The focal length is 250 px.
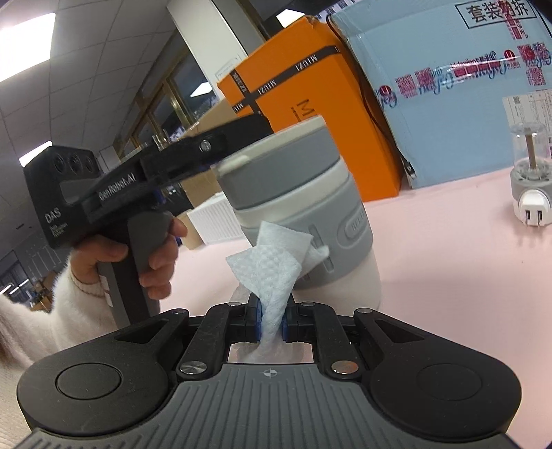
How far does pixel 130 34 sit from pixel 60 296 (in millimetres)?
2915

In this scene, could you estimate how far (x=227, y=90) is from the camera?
399mm

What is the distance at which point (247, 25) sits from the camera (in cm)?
172.7

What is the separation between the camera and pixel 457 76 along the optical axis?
0.715 feet

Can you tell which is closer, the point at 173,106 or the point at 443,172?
the point at 443,172

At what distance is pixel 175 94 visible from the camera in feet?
9.739

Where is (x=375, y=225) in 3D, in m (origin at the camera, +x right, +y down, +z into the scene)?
(0.140, -0.007, 0.316)

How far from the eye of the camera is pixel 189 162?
0.124 meters

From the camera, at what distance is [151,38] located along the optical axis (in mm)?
2126

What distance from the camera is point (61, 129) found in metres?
2.527

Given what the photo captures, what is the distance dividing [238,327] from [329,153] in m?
0.104

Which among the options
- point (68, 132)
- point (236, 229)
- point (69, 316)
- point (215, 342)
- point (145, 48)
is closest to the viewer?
point (215, 342)

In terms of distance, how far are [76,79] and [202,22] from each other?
61.63 inches

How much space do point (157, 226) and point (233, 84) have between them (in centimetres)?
31.2

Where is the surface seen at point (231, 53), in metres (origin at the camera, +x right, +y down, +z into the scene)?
(-0.297, -1.437, 1.716)

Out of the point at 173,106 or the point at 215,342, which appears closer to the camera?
the point at 215,342

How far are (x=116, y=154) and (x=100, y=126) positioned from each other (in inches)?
43.67

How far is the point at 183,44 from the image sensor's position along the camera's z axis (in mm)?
2415

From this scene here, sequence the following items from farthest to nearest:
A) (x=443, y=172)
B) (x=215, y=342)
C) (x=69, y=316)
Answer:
(x=443, y=172) > (x=69, y=316) > (x=215, y=342)

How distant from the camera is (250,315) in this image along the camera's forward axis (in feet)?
0.310

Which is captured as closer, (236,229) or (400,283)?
(400,283)

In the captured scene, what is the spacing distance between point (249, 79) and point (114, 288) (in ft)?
1.171

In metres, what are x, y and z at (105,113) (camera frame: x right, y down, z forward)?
(-2.531, -1.826, 3.105)
